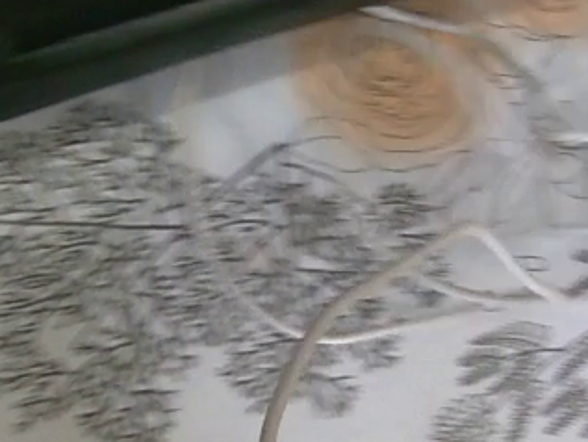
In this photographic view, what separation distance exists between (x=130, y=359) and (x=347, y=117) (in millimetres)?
58

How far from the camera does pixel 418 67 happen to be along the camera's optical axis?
14.1 cm

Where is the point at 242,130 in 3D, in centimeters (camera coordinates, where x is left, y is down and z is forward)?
(0.9, -1.6, 12.9)

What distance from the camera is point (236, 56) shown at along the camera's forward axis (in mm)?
132

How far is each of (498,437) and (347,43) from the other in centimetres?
7.7

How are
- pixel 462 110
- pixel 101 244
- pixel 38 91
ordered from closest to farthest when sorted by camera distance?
pixel 38 91 → pixel 101 244 → pixel 462 110

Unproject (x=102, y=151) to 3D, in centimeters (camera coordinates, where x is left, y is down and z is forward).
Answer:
(3.2, -1.2, 12.1)

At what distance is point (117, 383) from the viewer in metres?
0.11

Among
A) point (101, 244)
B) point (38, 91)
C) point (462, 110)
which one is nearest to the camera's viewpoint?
point (38, 91)

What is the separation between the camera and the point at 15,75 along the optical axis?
91 millimetres

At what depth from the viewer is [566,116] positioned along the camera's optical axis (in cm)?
14.8

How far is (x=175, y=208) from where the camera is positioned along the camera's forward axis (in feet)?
0.40

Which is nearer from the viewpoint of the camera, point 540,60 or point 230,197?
point 230,197

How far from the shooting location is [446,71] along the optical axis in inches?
5.61

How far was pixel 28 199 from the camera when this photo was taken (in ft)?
0.38

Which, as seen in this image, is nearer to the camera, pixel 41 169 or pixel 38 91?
pixel 38 91

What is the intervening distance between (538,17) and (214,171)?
75mm

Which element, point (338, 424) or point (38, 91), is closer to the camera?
point (38, 91)

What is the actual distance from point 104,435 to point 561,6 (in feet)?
0.40

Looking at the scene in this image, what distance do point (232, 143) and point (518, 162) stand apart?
2.19 inches

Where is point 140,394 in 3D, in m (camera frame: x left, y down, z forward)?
(0.025, 0.028, 0.113)

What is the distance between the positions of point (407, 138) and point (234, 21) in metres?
0.05

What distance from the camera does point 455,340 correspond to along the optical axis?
13.0 cm
